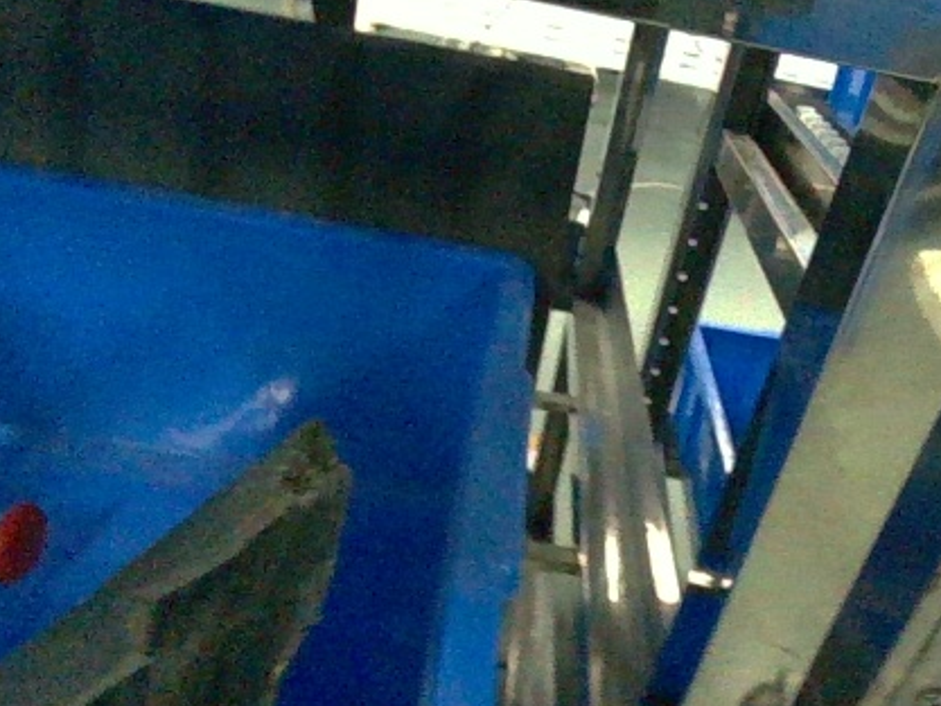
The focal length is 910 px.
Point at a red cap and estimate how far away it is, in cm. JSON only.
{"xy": [19, 533], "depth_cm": 43.5}
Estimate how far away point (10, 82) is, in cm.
47.4
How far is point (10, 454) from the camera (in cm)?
52.0
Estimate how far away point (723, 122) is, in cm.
88.2
